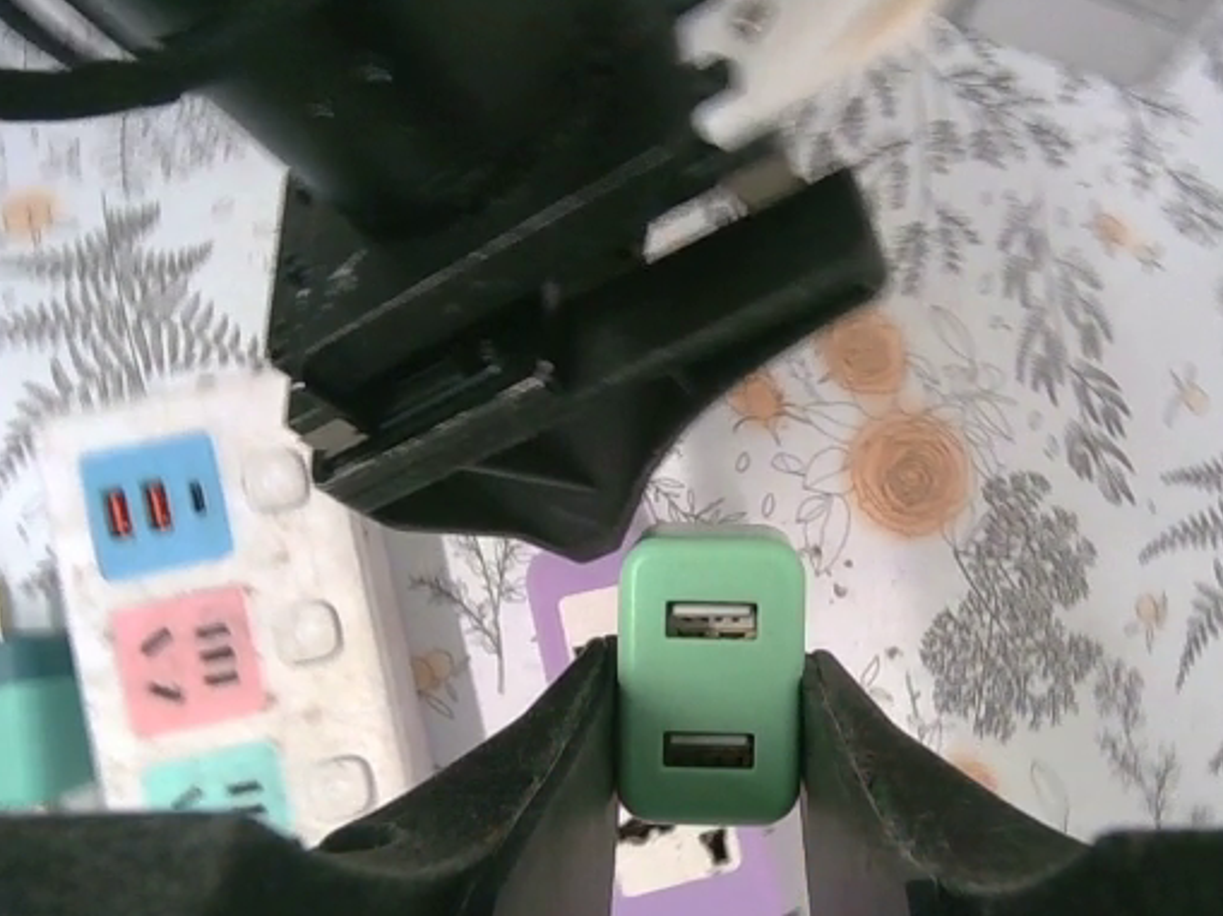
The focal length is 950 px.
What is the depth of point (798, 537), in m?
0.299
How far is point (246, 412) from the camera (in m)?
0.252
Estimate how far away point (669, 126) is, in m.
0.124
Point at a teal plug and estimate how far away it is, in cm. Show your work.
Position in the image: (710, 597)
Endpoints: (711, 527), (711, 823)
Apparent size = 823 - 527 = 296 px
Physical size ≈ 4.1 cm
Distance = focal length × physical size / apparent size = 950 × 4.1 / 296 = 13.2 cm
